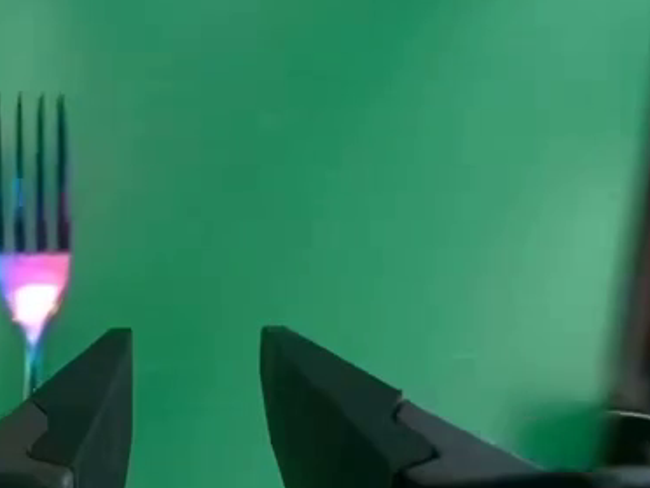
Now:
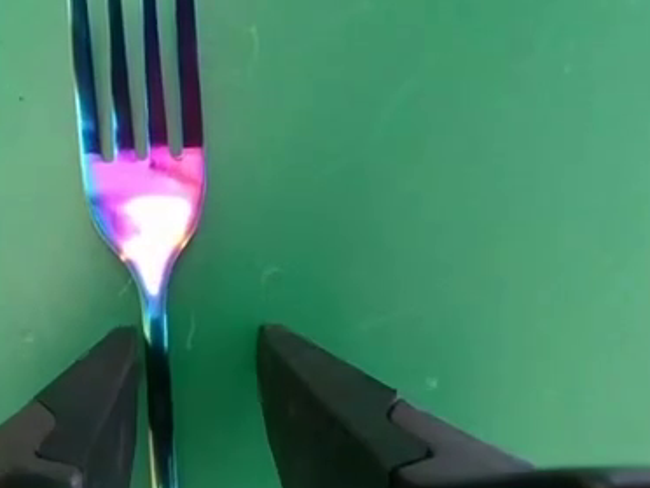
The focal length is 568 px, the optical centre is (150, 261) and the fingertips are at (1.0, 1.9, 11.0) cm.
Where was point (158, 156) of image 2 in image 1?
[39, 254]
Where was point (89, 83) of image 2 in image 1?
out of view
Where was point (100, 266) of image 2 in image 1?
out of view
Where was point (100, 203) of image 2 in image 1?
[1, 277]
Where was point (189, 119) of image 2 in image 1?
[57, 234]
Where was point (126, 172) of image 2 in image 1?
[18, 261]
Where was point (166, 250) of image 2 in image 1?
[43, 314]
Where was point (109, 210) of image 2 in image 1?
[6, 283]
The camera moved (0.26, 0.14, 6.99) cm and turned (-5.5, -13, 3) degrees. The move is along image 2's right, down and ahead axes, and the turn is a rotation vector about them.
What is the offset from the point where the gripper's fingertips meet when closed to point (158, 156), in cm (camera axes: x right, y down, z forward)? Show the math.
Match in image 1: (39, 254)
Lens distortion: small
With the camera's turn undone = (39, 254) rotated by (5.5, 13, -3) degrees = (167, 202)
Disparity in y = 202 − 156 = 46 px
Pixels from centre = 202 − 261 = -59 px
Depth = (focal length × move down − pixels from centre × move ahead) ÷ disparity = (568 × 0.14 − (-59) × 6.99) ÷ 46 = (79.52 − (-412.41)) ÷ 46 = 491.93 ÷ 46 = 10.7 cm
Right of the camera = (x − centre x) × depth ÷ focal length = (158 − 150) × 10.7 ÷ 568 = 0.2 cm
Down from the camera = (y − centre y) × depth ÷ focal length = (156 − 261) × 10.7 ÷ 568 = -2.0 cm
From the fingertips = (right, down, depth) − fingertips = (0.2, -2.0, 10.7) − (1.0, 1.9, 11.0) = (-0.8, -3.9, -0.3) cm
If I closed now, would that point be between the fingertips? no
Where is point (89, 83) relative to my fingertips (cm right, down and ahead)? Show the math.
Match in image 1: out of view, so can't triangulate
Depth ≈ 11.1 cm
Right of the camera = (x − centre x) × depth ÷ focal length = (89 − 150) × 11.1 ÷ 568 = -1.2 cm
Down from the camera = (y − centre y) × depth ÷ focal length = (83 − 261) × 11.1 ÷ 568 = -3.5 cm
From the fingertips = (right, down, depth) − fingertips = (-1.2, -3.5, 11.1) − (1.0, 1.9, 11.0) = (-2.2, -5.4, 0.1) cm
If I closed now, would that point be between the fingertips? no
